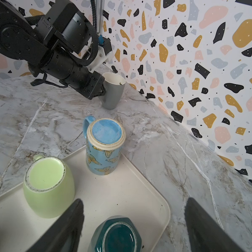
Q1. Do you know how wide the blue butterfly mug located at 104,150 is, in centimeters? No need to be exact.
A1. 8 cm

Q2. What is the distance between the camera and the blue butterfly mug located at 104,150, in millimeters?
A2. 284 mm

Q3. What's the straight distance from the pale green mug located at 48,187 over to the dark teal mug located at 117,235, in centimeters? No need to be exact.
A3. 12 cm

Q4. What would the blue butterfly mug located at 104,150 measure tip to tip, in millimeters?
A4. 132 mm

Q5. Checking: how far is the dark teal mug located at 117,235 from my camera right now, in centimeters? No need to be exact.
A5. 20 cm

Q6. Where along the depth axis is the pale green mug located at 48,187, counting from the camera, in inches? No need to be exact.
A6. 9 in

